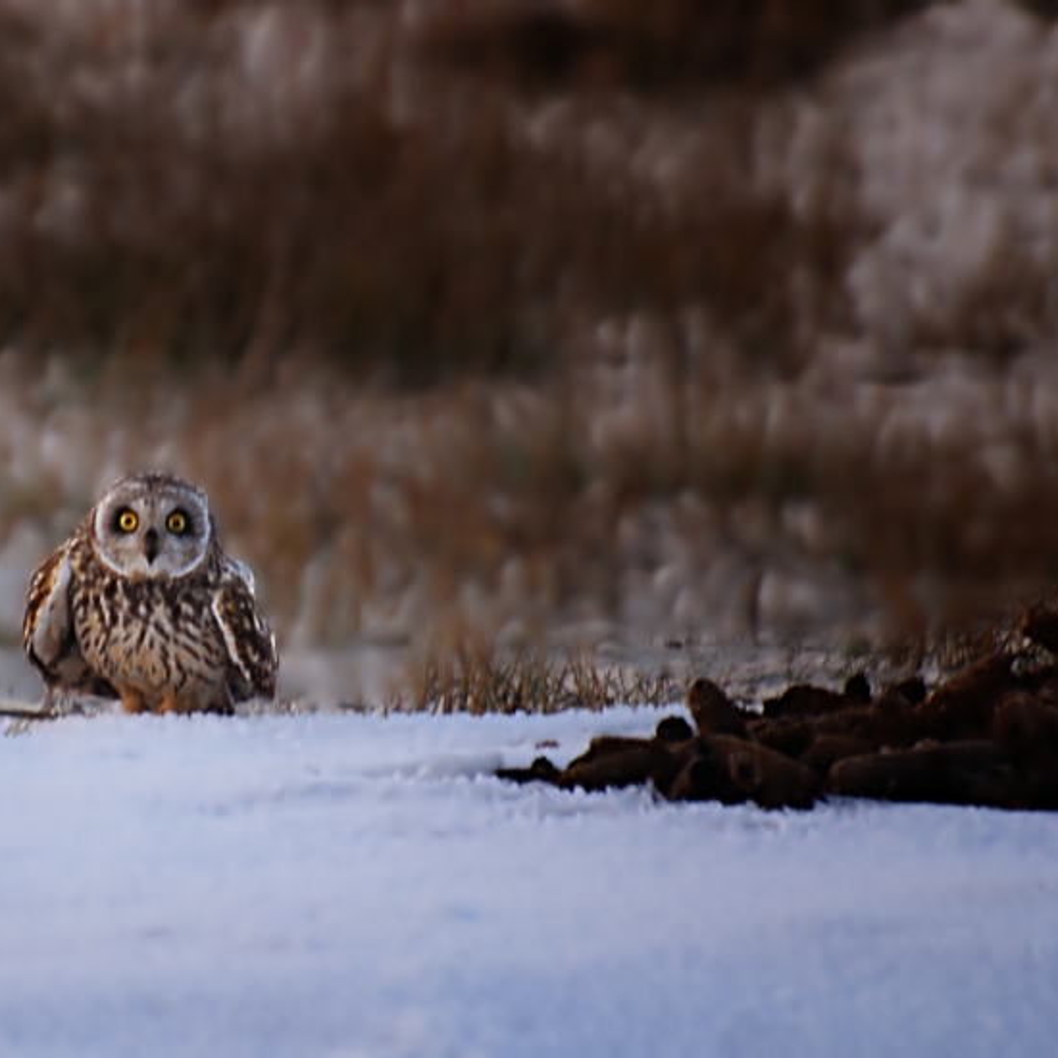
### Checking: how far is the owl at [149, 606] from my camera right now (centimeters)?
The owl at [149, 606] sits about 160.6 centimeters away.

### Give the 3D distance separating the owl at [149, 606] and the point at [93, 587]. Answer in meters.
0.048 meters

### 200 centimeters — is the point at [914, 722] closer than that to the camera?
Yes.

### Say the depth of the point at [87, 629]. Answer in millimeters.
Its depth is about 1619 millimeters.

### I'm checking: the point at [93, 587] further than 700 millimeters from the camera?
Yes.

